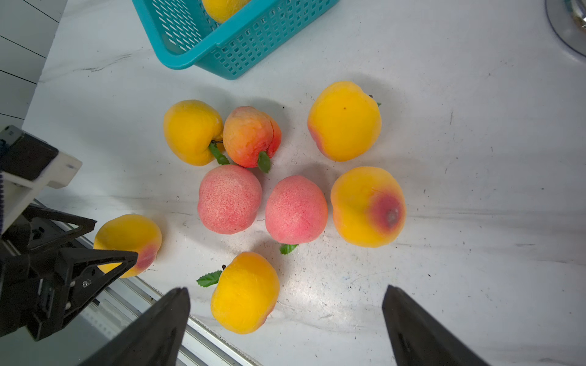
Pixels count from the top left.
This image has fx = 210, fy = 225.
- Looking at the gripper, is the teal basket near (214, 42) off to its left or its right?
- left
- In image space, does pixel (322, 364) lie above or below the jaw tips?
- below
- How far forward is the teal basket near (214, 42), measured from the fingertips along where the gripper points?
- ~0.174 metres
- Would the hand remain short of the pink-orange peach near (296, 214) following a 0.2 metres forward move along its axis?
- no
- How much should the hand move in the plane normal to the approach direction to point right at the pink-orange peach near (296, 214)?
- 0.009 metres to the right, then 0.031 metres down
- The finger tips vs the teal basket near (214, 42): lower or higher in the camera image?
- lower
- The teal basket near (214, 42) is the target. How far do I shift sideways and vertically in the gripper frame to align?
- 0.071 metres to the left, then 0.113 metres up
